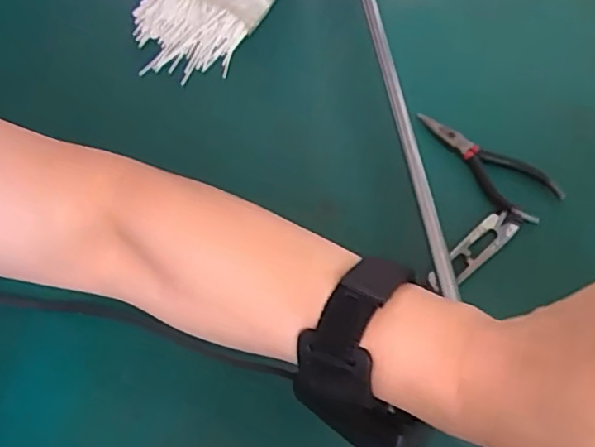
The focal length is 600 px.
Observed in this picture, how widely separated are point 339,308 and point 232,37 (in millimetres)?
362

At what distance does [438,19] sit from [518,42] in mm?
88

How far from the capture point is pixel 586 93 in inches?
24.38

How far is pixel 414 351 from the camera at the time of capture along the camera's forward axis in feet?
0.781

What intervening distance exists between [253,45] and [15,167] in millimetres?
315

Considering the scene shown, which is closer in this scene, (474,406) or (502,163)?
(474,406)

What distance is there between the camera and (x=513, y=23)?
62.8cm

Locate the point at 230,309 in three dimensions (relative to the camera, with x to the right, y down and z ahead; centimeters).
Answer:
(-3.1, 3.9, 27.3)

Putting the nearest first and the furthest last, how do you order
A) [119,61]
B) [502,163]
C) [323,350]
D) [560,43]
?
[323,350], [502,163], [119,61], [560,43]

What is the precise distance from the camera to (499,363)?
22.2 cm

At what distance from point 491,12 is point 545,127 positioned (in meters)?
0.135

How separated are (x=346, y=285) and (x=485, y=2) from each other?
0.489 meters

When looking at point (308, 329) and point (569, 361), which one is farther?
point (308, 329)

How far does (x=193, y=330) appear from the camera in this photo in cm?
30.9

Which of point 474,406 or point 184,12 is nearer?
point 474,406

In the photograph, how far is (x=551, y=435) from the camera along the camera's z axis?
0.206 m

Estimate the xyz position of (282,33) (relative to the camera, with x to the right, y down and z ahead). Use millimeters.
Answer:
(-14, -175, 551)

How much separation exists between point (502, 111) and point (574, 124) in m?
0.075

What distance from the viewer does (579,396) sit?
0.196m

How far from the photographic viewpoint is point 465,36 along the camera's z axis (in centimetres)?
65.0

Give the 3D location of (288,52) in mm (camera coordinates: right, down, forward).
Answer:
(-8, -155, 541)

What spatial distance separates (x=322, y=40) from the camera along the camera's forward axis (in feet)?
1.810

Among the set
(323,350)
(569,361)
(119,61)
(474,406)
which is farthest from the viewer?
(119,61)
